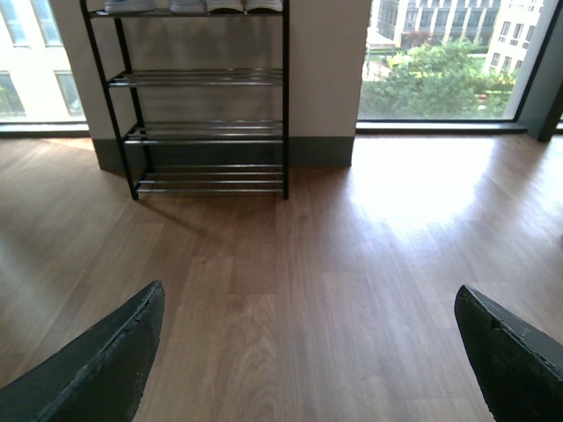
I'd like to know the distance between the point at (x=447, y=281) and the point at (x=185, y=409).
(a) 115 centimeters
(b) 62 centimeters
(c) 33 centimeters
b
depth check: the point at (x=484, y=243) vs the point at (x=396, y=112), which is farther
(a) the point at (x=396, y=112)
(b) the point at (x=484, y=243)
a
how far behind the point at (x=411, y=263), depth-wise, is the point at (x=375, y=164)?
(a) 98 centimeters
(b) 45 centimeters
b
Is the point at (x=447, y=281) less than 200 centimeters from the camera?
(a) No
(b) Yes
b
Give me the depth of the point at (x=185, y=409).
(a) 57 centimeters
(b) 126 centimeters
a
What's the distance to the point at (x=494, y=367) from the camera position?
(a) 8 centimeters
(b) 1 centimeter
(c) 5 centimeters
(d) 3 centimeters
a
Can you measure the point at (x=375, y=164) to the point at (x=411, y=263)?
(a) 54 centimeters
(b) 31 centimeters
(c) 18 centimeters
a
